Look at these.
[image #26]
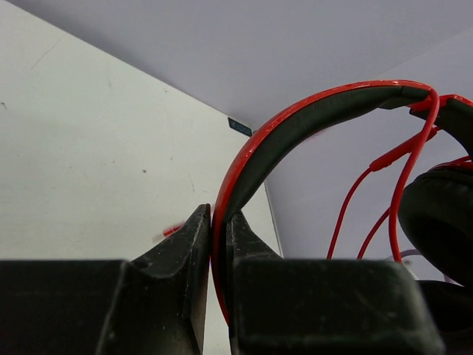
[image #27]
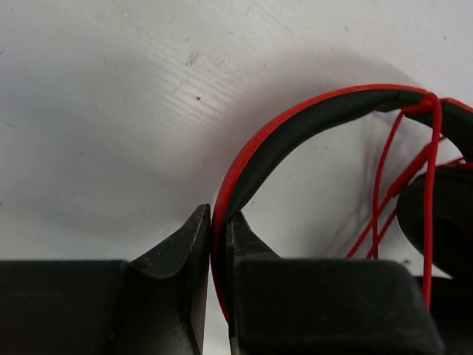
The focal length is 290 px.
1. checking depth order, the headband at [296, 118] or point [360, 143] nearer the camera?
The headband at [296, 118].
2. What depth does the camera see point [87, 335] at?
3.0 centimetres, roughly.
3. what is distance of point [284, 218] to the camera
It's about 19.0 centimetres away.
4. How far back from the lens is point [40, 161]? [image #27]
Roughly 13.9 centimetres.
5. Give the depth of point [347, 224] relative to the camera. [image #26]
About 71.3 centimetres from the camera.
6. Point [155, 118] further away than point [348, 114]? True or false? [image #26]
true
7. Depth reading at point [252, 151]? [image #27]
Roughly 11.8 centimetres.
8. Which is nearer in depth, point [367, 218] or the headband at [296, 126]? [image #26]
The headband at [296, 126] is in front.
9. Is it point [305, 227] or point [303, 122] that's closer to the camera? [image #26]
Closer: point [303, 122]
